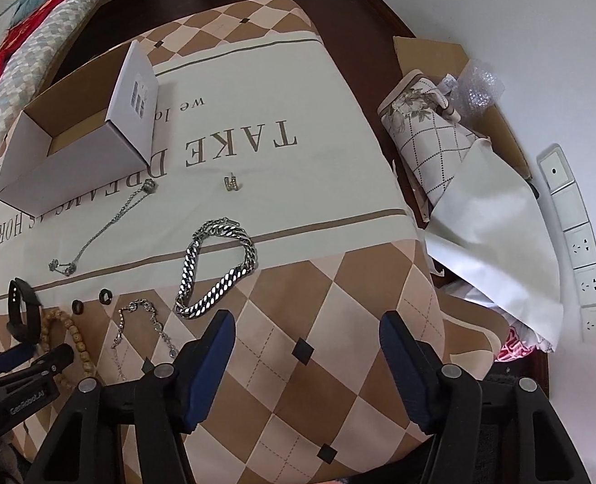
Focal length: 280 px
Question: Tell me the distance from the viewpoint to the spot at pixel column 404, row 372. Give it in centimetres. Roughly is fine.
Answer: The spot at pixel column 404, row 372 is at a depth of 8 cm.

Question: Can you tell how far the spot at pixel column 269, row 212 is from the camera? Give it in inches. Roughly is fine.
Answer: The camera is separated from the spot at pixel column 269, row 212 by 8 in.

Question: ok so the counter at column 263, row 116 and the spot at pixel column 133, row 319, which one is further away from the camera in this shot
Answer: Measured from the camera, the farther of the counter at column 263, row 116 and the spot at pixel column 133, row 319 is the counter at column 263, row 116.

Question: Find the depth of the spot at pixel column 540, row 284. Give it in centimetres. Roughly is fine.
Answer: The spot at pixel column 540, row 284 is at a depth of 39 cm.

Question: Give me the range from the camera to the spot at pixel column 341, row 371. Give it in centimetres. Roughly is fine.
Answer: The spot at pixel column 341, row 371 lies at roughly 17 cm from the camera.

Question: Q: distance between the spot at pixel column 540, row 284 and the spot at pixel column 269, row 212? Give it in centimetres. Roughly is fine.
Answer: The 3D distance between the spot at pixel column 540, row 284 and the spot at pixel column 269, row 212 comes to 54 cm.

